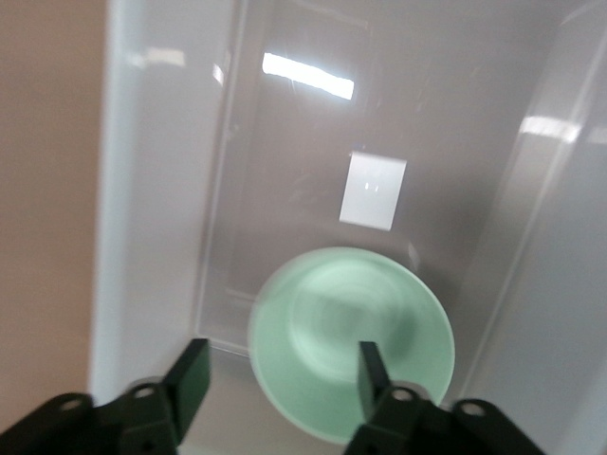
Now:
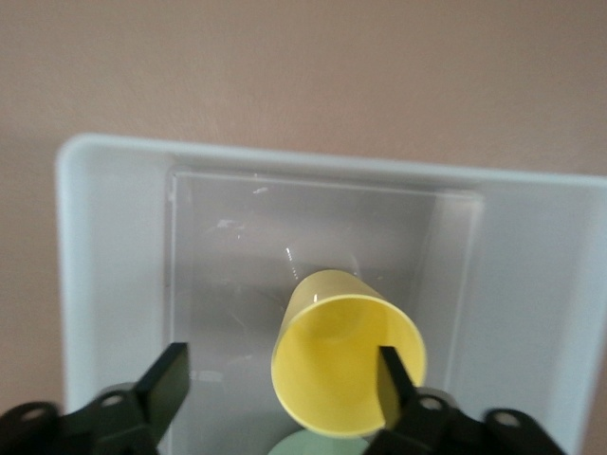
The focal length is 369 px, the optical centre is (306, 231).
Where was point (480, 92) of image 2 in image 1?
out of view
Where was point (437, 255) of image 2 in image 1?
[558, 50]
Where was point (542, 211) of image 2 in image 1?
out of view
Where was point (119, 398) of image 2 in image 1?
on the gripper
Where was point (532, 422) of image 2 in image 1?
on the gripper
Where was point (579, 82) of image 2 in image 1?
out of view
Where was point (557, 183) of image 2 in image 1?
out of view
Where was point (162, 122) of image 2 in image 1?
out of view
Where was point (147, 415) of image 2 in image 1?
on the gripper
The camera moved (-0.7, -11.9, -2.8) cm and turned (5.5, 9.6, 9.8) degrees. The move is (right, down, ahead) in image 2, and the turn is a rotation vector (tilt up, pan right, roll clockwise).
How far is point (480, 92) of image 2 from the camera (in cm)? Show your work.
Match in image 1: out of view, so can't triangulate
Depth: about 24.8 cm
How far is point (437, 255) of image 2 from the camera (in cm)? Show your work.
Match in image 1: (558, 50)
Lens distortion: small
With the camera's turn undone = (558, 50) rotated by (-5.5, -9.6, -9.8) degrees = (442, 75)
Shift in y = 75 - 255 = -180 px
Pixels from centre = 75 - 231 = -156 px
Depth = (focal length * move down - pixels from centre * move ahead) / shift = (369 * (-11.9) - (-156) * (-2.8)) / (-180) = (-4391.1 - 436.8) / (-180) = -4827.9 / (-180) = 26.8 cm
